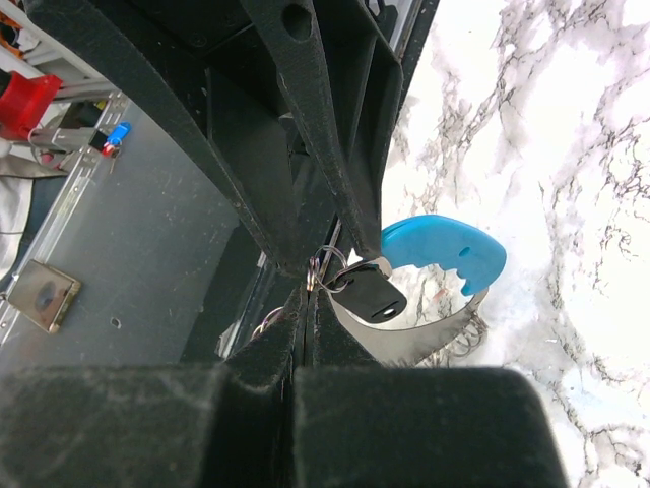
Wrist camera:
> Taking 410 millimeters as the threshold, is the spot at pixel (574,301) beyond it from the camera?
Nope
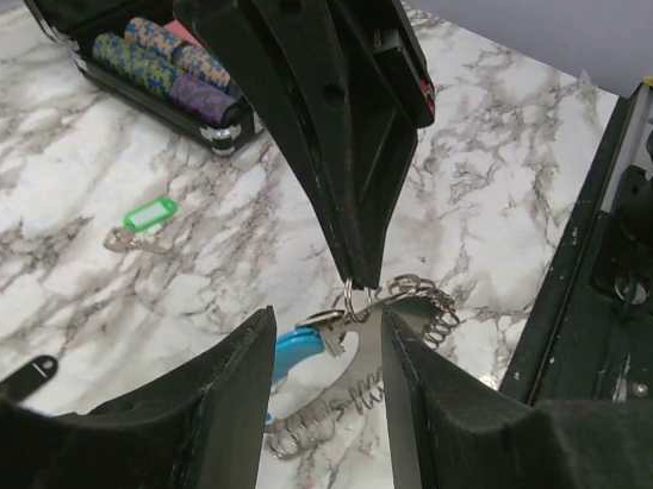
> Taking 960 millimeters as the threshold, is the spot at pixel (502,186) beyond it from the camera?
Nope
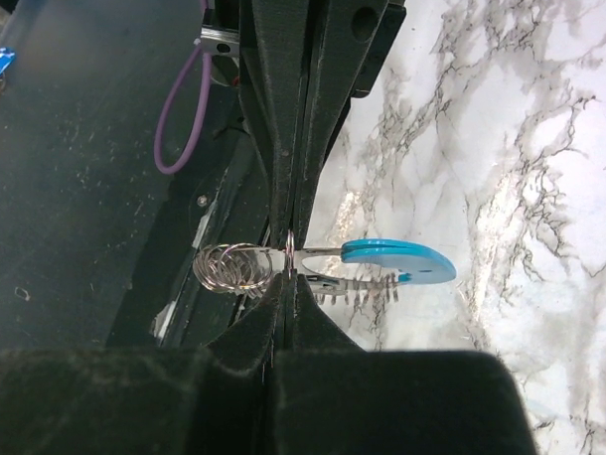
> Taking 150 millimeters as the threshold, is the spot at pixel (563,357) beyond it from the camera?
Yep
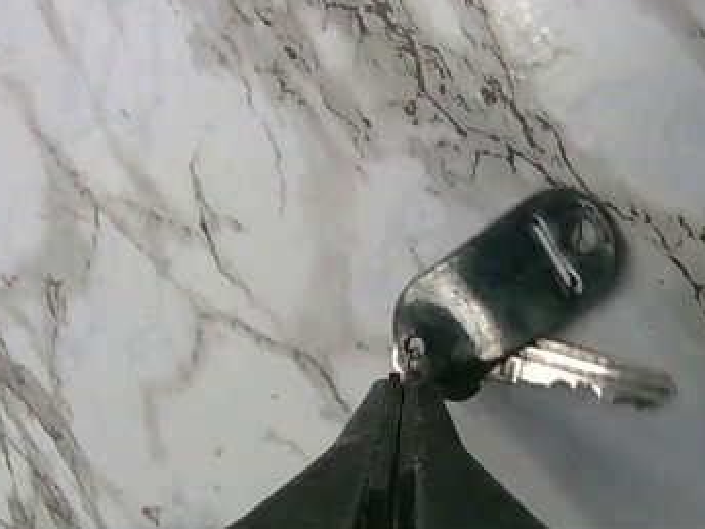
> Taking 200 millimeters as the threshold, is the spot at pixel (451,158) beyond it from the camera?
Nope
